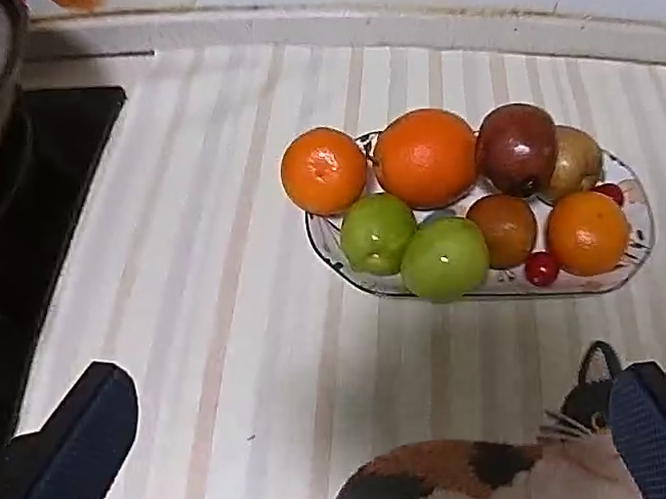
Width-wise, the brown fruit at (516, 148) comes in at 5.6 cm.
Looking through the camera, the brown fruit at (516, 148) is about 42.6 cm away.
